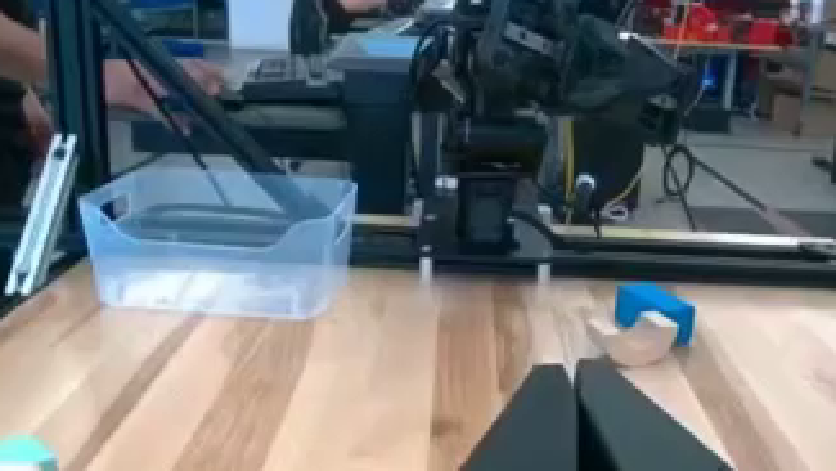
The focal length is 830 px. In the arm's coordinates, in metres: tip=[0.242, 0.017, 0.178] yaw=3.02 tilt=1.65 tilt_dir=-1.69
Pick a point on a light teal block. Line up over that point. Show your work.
Light teal block: at (16, 449)
Spot straight below the gripper: below the picture
Gap right in the picture ≈ -0.223 m
Gap up in the picture ≈ 0.249 m
Picture right, in the arm's axes = (cos(yaw), sin(yaw)) = (cos(3.02), sin(3.02)) = (-0.993, 0.121)
Picture up, in the arm's axes = (-sin(yaw), cos(yaw)) = (-0.121, -0.993)
Move = gap right · picture right + gap up · picture up = -0.223 · (-0.993, 0.121) + 0.249 · (-0.121, -0.993) = (0.191, -0.274) m
New position = tip + move = (0.242, 0.017) + (0.191, -0.274) = (0.433, -0.257) m
Length of the move = √(0.191² + (-0.274)²) = 0.334 m
Lined up before moving (within 0.02 m)? 0.334 ≥ 0.02, so no
